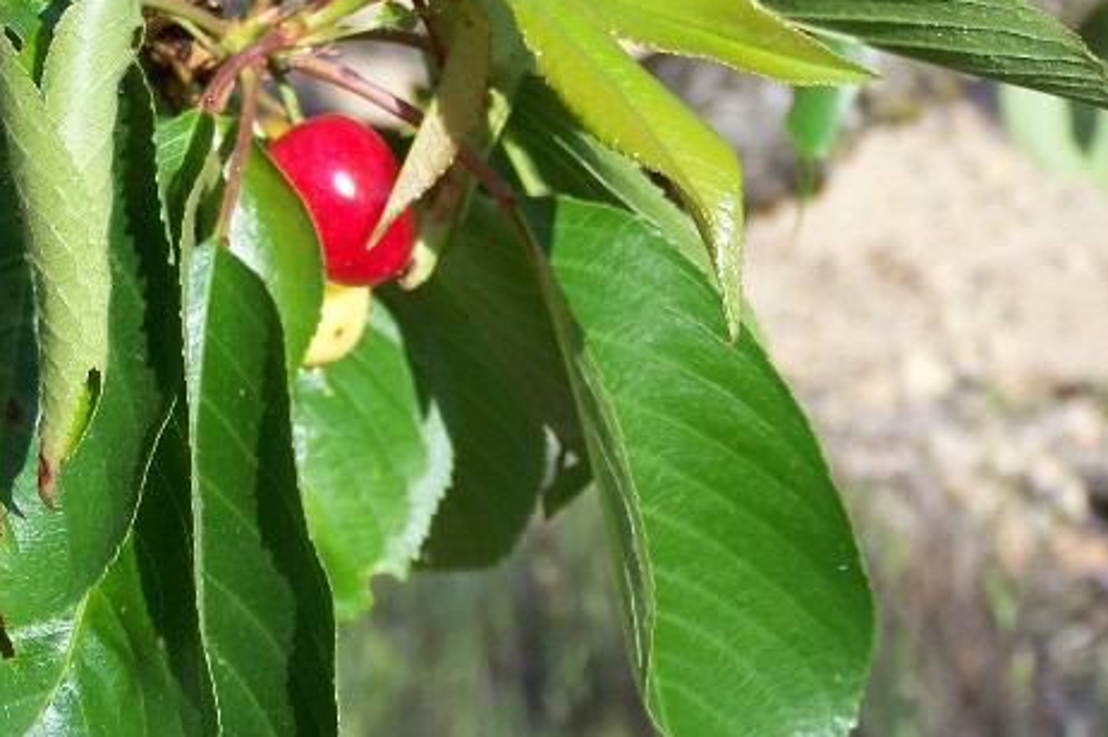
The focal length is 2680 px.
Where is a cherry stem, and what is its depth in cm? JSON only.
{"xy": [238, 154], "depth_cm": 29.9}
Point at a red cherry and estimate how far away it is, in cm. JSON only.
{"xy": [345, 195], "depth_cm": 31.1}
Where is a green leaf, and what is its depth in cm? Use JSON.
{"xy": [84, 65], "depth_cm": 27.1}
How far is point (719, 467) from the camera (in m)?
0.31
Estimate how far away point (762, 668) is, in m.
0.31
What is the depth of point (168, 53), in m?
0.32
